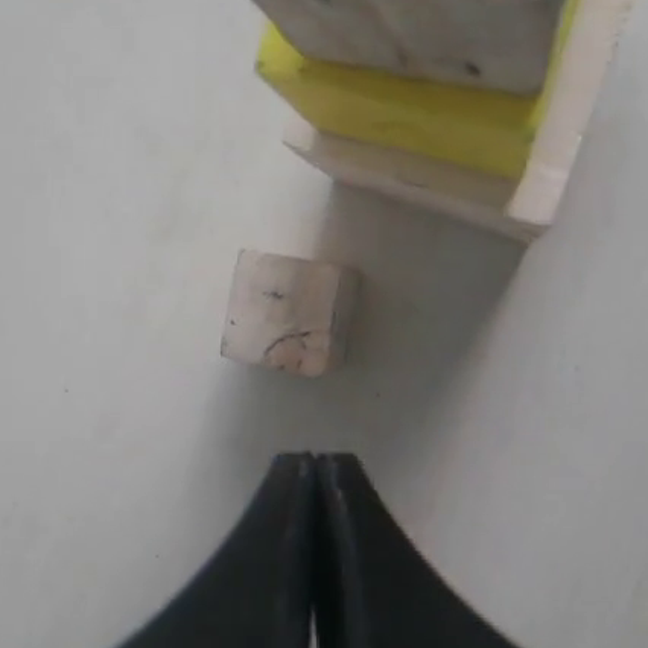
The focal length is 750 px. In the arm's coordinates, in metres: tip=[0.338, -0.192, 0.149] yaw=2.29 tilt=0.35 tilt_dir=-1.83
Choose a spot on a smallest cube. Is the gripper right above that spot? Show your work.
Smallest cube: at (291, 304)
Spot straight below the gripper: (406, 360)
Offset right in the image: about -0.038 m
Offset up in the image: about 0.024 m
Image right, in the arm's axes = (cos(yaw), sin(yaw)) = (cos(2.29), sin(2.29)) = (-0.659, 0.752)
Image up, in the arm's axes = (-sin(yaw), cos(yaw)) = (-0.752, -0.659)
Move = offset right * image right + offset up * image up = -0.038 * (-0.659, 0.752) + 0.024 * (-0.752, -0.659) = (0.007, -0.044) m
New position = tip + move = (0.338, -0.192) + (0.007, -0.044) = (0.345, -0.236) m
Distance to move = sqrt(0.007^2 + (-0.044)^2) = 0.045 m
Lined up (within 0.02 m)? 0.045 >= 0.02, so no
